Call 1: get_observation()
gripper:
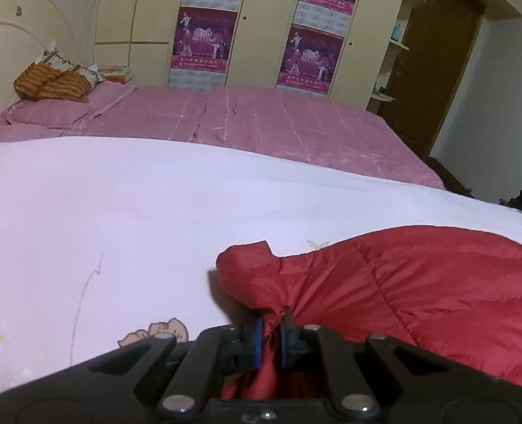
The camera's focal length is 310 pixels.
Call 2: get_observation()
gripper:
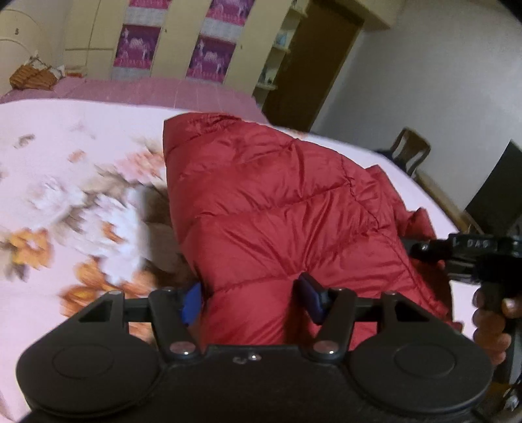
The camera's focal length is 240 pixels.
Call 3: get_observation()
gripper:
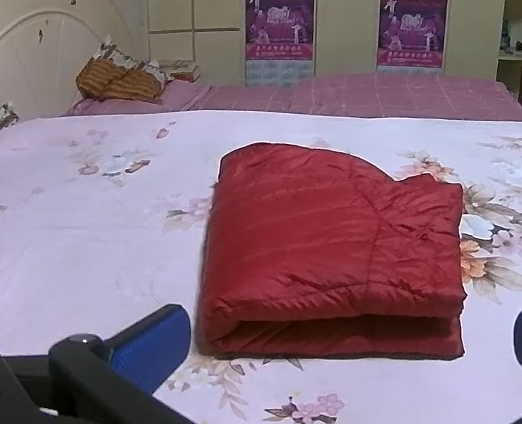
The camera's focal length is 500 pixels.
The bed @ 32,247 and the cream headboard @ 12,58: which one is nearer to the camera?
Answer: bed
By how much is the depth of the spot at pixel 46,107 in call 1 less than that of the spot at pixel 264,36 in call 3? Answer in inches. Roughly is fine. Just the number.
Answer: 66
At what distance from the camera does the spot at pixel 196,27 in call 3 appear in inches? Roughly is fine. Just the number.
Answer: 104
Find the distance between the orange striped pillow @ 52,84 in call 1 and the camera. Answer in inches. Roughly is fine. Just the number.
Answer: 40
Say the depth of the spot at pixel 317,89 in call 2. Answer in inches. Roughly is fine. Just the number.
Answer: 109
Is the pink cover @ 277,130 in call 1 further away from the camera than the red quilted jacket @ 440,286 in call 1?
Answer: Yes
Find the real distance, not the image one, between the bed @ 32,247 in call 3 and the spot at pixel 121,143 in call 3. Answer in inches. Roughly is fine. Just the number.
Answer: 13
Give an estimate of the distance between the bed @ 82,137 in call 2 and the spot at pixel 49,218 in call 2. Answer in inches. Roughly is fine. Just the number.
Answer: 8
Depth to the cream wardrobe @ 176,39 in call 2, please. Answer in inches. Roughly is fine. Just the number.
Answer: 65
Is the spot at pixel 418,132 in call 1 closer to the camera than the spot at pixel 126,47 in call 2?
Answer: No
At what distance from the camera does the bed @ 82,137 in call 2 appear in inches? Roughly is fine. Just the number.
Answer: 12
